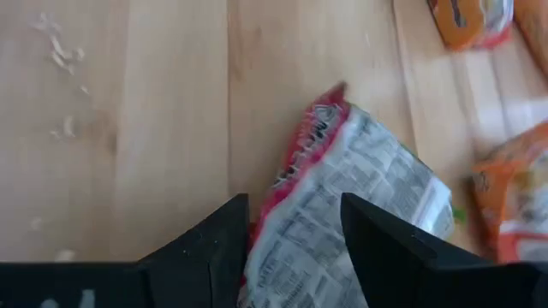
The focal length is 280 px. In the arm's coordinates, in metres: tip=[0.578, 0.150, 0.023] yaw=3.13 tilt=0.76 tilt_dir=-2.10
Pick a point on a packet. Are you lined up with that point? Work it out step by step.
Packet: pixel (347, 157)
Where the gripper would land if it went straight down: (299, 202)
Offset right in the image ≈ 0.022 m
Offset up in the image ≈ 0.020 m
Image right, in the arm's axes = (cos(yaw), sin(yaw)) = (cos(3.13), sin(3.13)) = (-1.000, 0.012)
Image up, in the arm's axes = (-sin(yaw), cos(yaw)) = (-0.012, -1.000)
Move = offset right * image right + offset up * image up = 0.022 * (-1.000, 0.012) + 0.020 * (-0.012, -1.000) = (-0.022, -0.020) m
Target = tip + move = (0.578, 0.150) + (-0.022, -0.020) = (0.556, 0.130) m
Length of the move = sqrt((-0.022)^2 + (-0.020)^2) = 0.030 m
Lined up (within 0.02 m)? 0.030 >= 0.02, so no
